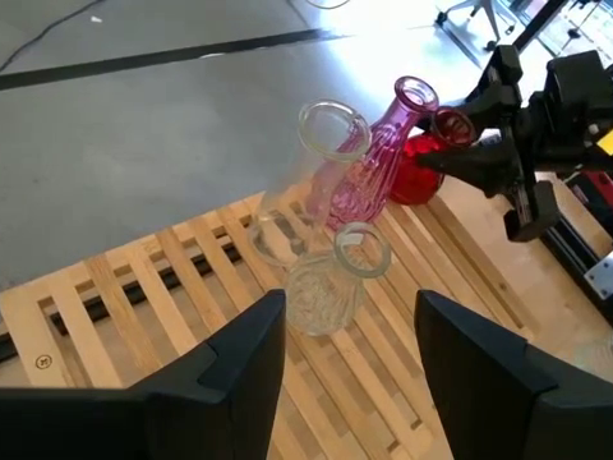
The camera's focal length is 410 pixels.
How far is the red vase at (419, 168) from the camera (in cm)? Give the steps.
Physical size ~ 10.5 cm
Edge pixels: (396, 201), (461, 112)
Apparent size = sqrt((461 - 396)**2 + (201 - 112)**2) = 110 px
Distance from the camera = focal length * physical size / apparent size = 410 * 10.5 / 110 = 39.1 cm
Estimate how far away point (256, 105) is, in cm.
189.4
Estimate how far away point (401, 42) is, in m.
2.608
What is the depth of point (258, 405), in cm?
7.4
